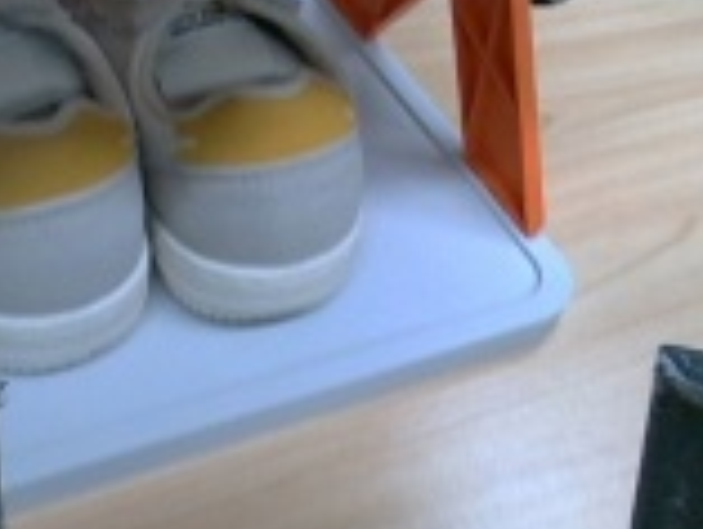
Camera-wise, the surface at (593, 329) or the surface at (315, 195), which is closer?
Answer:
The surface at (315, 195).
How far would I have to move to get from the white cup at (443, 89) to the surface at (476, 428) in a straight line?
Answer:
This image doesn't seem to have a white cup in it.
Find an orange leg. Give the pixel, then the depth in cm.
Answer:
(494, 24), 30.6 centimeters
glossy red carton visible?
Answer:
No.
